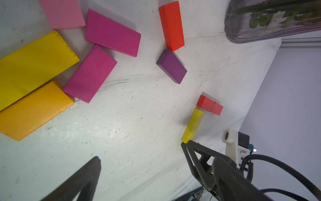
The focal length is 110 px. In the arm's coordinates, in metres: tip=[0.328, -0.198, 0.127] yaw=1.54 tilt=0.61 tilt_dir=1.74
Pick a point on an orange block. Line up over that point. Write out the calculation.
Orange block: pixel (34, 112)
Going straight down, the gripper lands at: (119, 112)
Gap right in the image: about -0.085 m
Gap up in the image: about 0.030 m
Image right, in the arm's axes = (cos(yaw), sin(yaw)) = (cos(1.54), sin(1.54)) = (0.031, 1.000)
Image up, in the arm's axes = (-sin(yaw), cos(yaw)) = (-1.000, 0.031)
Move = gap right * image right + gap up * image up = -0.085 * (0.031, 1.000) + 0.030 * (-1.000, 0.031) = (-0.033, -0.084) m
Target = tip + move = (0.328, -0.198) + (-0.033, -0.084) = (0.295, -0.282) m
Length of the move = sqrt((-0.033)^2 + (-0.084)^2) = 0.090 m
Lined up already (within 0.02 m)? 0.090 >= 0.02, so no
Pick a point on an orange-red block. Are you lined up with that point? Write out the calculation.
Orange-red block: pixel (171, 26)
Going straight down, the gripper lands at: (119, 112)
Gap right in the image: about 0.084 m
Gap up in the image: about 0.117 m
Image right, in the arm's axes = (cos(yaw), sin(yaw)) = (cos(1.54), sin(1.54)) = (0.031, 1.000)
Image up, in the arm's axes = (-sin(yaw), cos(yaw)) = (-1.000, 0.031)
Move = gap right * image right + gap up * image up = 0.084 * (0.031, 1.000) + 0.117 * (-1.000, 0.031) = (-0.114, 0.088) m
Target = tip + move = (0.328, -0.198) + (-0.114, 0.088) = (0.214, -0.110) m
Length of the move = sqrt((-0.114)^2 + 0.088^2) = 0.144 m
Lined up (within 0.02 m)? 0.144 >= 0.02, so no
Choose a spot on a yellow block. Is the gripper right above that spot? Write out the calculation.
Yellow block: pixel (34, 64)
Going straight down, the gripper lands at: (119, 112)
Gap right in the image: about -0.073 m
Gap up in the image: about 0.073 m
Image right, in the arm's axes = (cos(yaw), sin(yaw)) = (cos(1.54), sin(1.54)) = (0.031, 1.000)
Image up, in the arm's axes = (-sin(yaw), cos(yaw)) = (-1.000, 0.031)
Move = gap right * image right + gap up * image up = -0.073 * (0.031, 1.000) + 0.073 * (-1.000, 0.031) = (-0.075, -0.071) m
Target = tip + move = (0.328, -0.198) + (-0.075, -0.071) = (0.253, -0.269) m
Length of the move = sqrt((-0.075)^2 + (-0.071)^2) = 0.103 m
Lined up (within 0.02 m)? 0.103 >= 0.02, so no
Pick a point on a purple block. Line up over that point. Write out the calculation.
Purple block: pixel (171, 66)
Going straight down, the gripper lands at: (119, 112)
Gap right in the image: about 0.089 m
Gap up in the image: about 0.063 m
Image right, in the arm's axes = (cos(yaw), sin(yaw)) = (cos(1.54), sin(1.54)) = (0.031, 1.000)
Image up, in the arm's axes = (-sin(yaw), cos(yaw)) = (-1.000, 0.031)
Move = gap right * image right + gap up * image up = 0.089 * (0.031, 1.000) + 0.063 * (-1.000, 0.031) = (-0.060, 0.091) m
Target = tip + move = (0.328, -0.198) + (-0.060, 0.091) = (0.268, -0.107) m
Length of the move = sqrt((-0.060)^2 + 0.091^2) = 0.109 m
Lined up already (within 0.02 m)? 0.109 >= 0.02, so no
